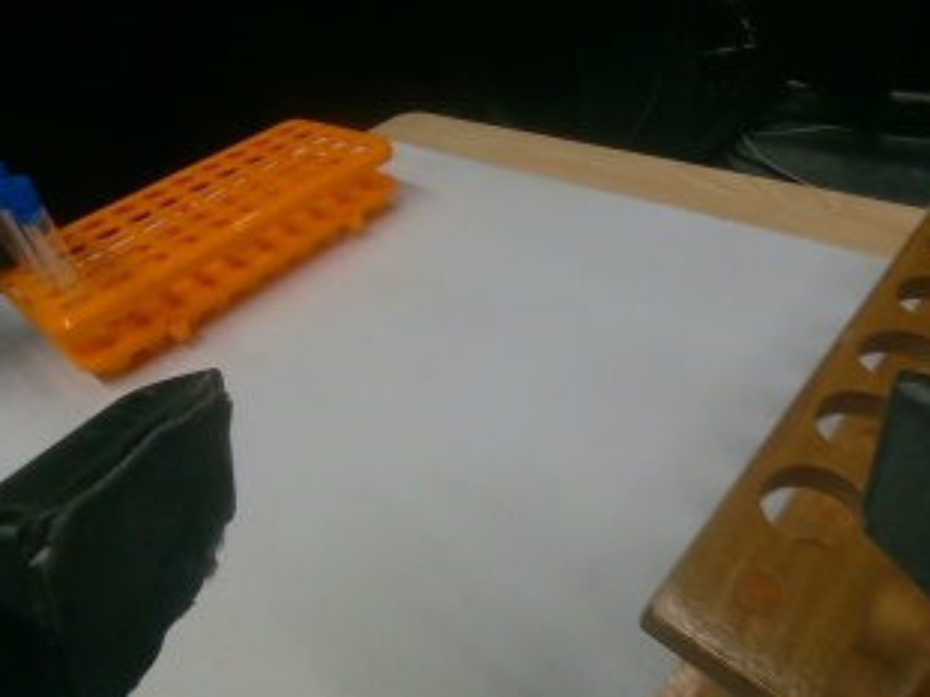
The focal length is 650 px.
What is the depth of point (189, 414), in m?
0.07
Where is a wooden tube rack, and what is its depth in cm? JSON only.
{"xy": [805, 632], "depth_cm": 12.5}
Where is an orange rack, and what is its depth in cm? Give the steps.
Pixel: (210, 231)
Edges: (39, 329), (388, 144)
Size in pixels = sqrt((388 - 39)^2 + (329 - 144)^2) = 395 px
Actual size: about 23.8 cm
Distance = focal length * actual size / size in pixels = 650 * 23.8 / 395 = 39.2 cm
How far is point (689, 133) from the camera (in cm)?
158.6
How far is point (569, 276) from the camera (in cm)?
37.5
